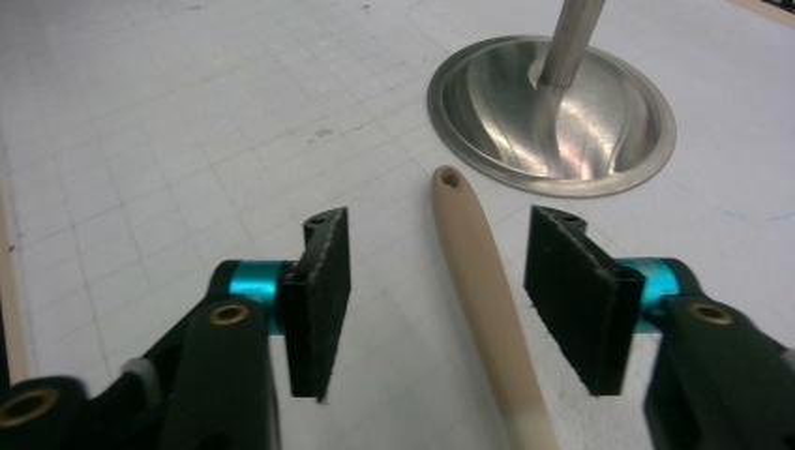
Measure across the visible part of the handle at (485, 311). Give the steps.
True size ≈ 1.9 cm
Edge pixels: (467, 318), (513, 302)
Apparent size = sqrt((513 - 467)^2 + (318 - 302)^2) = 49 px
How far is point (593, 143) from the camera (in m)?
0.223
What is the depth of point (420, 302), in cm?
17.7
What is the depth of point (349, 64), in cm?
27.8
